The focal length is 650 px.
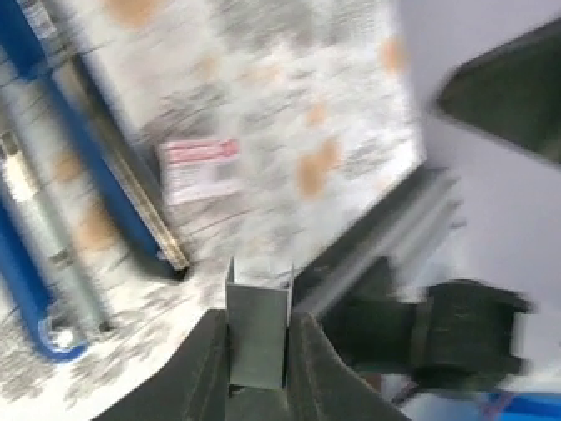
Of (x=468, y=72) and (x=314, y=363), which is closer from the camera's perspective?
(x=314, y=363)

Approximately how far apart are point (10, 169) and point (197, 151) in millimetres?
140

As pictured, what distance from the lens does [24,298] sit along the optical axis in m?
0.313

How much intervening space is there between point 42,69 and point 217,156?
0.136 meters

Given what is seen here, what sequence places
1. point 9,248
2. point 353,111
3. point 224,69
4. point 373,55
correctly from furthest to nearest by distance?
point 373,55 > point 353,111 > point 224,69 > point 9,248

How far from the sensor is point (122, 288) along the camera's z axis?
14.88 inches

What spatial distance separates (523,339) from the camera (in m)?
0.476

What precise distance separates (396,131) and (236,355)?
598 millimetres

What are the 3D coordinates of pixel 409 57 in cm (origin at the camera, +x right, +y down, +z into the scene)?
(14.8, -17.4, 75.4)

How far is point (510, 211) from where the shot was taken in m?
0.799

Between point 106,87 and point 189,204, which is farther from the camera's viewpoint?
point 189,204

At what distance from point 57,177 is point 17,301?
0.069 m

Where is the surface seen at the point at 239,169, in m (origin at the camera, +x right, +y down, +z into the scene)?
(-0.030, -0.029, 0.473)

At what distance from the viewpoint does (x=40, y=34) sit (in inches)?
12.17

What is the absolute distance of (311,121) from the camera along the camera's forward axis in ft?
1.829

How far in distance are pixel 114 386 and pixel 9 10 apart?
20.7 cm

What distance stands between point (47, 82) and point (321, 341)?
252 mm

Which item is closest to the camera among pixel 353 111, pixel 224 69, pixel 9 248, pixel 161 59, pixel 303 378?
pixel 303 378

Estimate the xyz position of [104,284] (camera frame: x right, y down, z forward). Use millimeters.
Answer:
(-100, 42, 366)

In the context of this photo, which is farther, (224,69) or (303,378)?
(224,69)

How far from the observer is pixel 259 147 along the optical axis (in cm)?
49.6

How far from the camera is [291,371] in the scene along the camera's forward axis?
0.109m

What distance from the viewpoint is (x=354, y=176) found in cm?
61.6
